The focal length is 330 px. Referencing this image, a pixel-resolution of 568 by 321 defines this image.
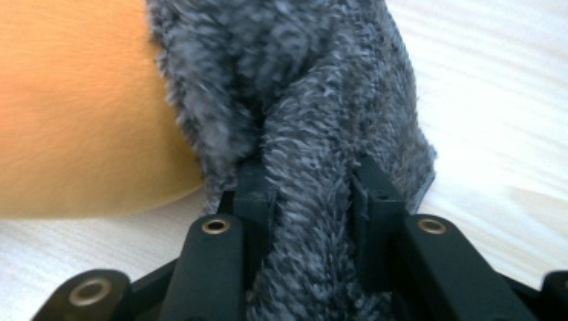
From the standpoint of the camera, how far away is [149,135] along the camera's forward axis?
0.297ft

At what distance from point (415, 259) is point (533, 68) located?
0.185m

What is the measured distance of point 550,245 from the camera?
0.156 meters

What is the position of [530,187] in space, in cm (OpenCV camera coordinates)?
(12.0, 1.3, 16.5)

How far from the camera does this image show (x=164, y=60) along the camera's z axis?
82 mm

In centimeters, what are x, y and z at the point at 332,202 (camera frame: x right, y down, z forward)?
(1.2, 1.0, 8.0)

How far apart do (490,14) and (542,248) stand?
0.136m

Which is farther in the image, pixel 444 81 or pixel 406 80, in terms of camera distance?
pixel 444 81

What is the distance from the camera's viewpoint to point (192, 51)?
0.255ft

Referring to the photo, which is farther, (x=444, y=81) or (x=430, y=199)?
(x=444, y=81)

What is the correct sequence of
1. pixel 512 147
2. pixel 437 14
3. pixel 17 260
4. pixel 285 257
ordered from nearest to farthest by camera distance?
pixel 285 257
pixel 17 260
pixel 512 147
pixel 437 14

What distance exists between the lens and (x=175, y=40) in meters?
0.078

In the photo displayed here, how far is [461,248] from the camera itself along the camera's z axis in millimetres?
63

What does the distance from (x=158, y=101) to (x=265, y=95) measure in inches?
1.15

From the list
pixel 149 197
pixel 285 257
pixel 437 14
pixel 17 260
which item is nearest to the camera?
pixel 285 257

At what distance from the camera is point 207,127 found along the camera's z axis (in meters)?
0.084

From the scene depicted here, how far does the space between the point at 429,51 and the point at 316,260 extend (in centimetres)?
15.8

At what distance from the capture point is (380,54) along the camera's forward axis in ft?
0.303

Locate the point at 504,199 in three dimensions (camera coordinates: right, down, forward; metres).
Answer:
(0.106, 0.019, 0.162)

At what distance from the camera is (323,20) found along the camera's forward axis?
0.278ft

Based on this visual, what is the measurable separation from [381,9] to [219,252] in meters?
0.082

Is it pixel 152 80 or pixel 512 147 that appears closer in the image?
pixel 152 80
